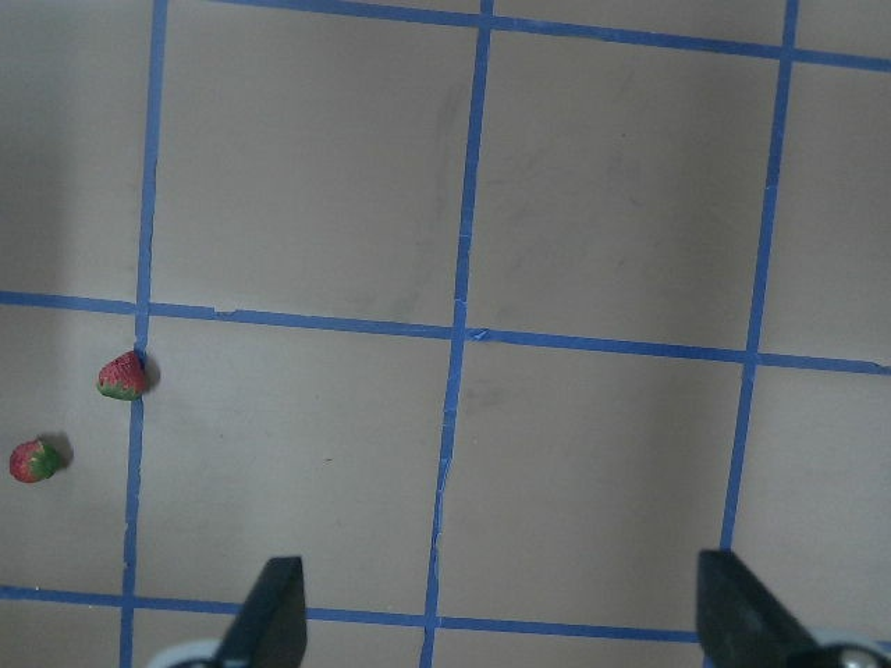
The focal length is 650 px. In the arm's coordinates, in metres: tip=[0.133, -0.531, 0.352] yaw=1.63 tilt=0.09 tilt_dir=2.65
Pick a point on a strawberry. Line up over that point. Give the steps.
Strawberry: pixel (121, 379)
Going straight down, the gripper lands at: (447, 397)
Gap right in the image ≈ -0.239 m
Gap up in the image ≈ 0.023 m
Image right, in the arm's axes = (cos(yaw), sin(yaw)) = (cos(1.63), sin(1.63)) = (-0.059, 0.998)
Image up, in the arm's axes = (-sin(yaw), cos(yaw)) = (-0.998, -0.059)
Move = gap right × image right + gap up × image up = -0.239 × (-0.059, 0.998) + 0.023 × (-0.998, -0.059) = (-0.009, -0.240) m
Goal = tip + move = (0.133, -0.531) + (-0.009, -0.240) = (0.124, -0.771) m
Length of the move = √((-0.009)² + (-0.240)²) = 0.240 m
Lined up before the move (within 0.02 m)? 0.240 ≥ 0.02, so no
